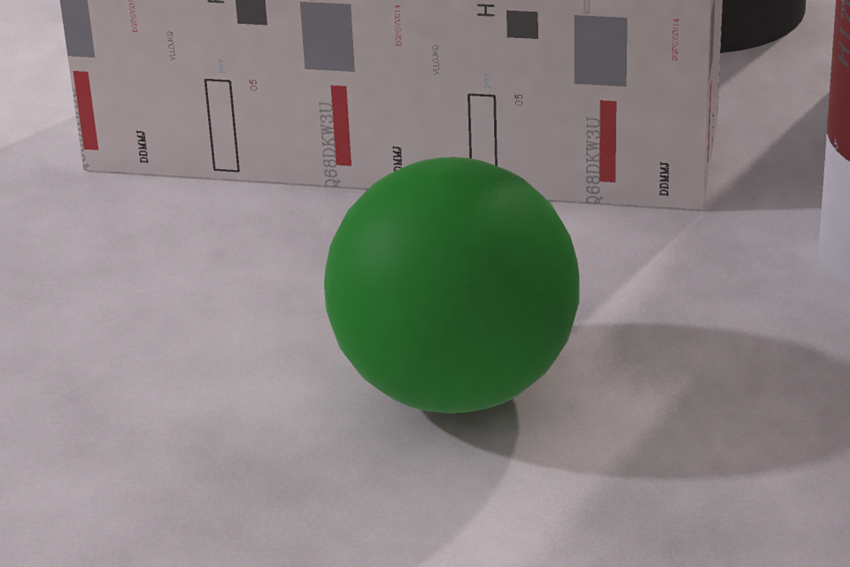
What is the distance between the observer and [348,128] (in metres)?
0.67

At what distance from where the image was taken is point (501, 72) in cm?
65.1

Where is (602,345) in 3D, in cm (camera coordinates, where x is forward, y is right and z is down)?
(60.6, 4.9, 1.7)

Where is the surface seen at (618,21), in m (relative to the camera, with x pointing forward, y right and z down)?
(0.635, 0.056, -0.076)

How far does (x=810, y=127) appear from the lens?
2.316 feet

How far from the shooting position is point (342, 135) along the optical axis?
674 millimetres

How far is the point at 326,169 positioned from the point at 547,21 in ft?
0.29

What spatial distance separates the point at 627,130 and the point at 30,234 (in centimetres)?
18.3

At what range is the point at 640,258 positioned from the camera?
0.64 m

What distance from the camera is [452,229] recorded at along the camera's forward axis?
0.54 metres

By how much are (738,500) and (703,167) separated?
0.14 m

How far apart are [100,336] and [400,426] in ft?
0.32

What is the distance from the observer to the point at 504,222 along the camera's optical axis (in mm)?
546

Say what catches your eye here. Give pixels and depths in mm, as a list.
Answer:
- ball (452,285): 539 mm

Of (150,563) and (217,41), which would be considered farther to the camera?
(217,41)

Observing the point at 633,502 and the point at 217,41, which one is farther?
the point at 217,41

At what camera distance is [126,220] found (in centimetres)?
67.3

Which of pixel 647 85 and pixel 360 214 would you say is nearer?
pixel 360 214
